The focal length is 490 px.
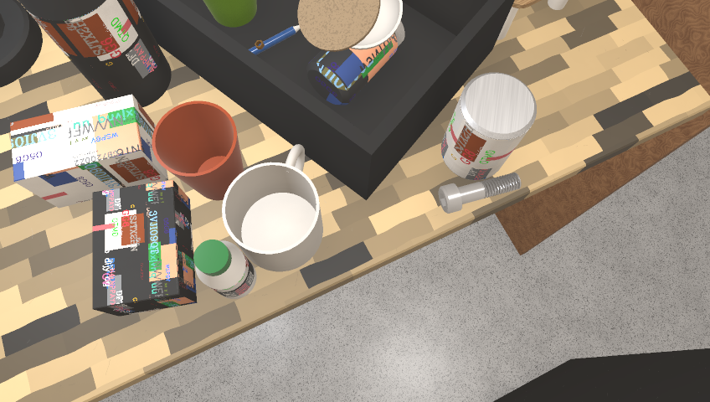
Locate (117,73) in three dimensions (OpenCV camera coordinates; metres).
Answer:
(-0.252, -0.135, 0.520)

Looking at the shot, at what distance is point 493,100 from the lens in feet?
1.54

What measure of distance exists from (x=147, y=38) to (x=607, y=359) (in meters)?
1.09

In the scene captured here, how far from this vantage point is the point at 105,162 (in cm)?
48.3

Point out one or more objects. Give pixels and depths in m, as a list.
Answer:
- bolt (475,191): 0.530 m
- bottle (224,269): 0.428 m
- can (487,125): 0.461 m
- box (142,249): 0.468 m

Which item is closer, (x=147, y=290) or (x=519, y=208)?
(x=147, y=290)

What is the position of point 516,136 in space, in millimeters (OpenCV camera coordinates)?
(152, -60, 462)

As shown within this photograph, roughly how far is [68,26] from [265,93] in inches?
7.27

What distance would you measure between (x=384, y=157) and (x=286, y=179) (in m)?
0.10

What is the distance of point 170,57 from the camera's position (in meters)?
0.61

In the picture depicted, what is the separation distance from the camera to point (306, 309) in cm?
132.9

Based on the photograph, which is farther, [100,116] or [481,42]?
[481,42]

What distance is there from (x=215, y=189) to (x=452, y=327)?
976 millimetres

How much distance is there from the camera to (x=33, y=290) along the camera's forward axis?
1.676 ft

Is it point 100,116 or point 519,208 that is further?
point 519,208

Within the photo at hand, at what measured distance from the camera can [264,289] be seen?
1.690ft

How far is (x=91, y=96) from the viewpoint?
0.59 m

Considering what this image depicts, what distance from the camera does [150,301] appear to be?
1.509 ft
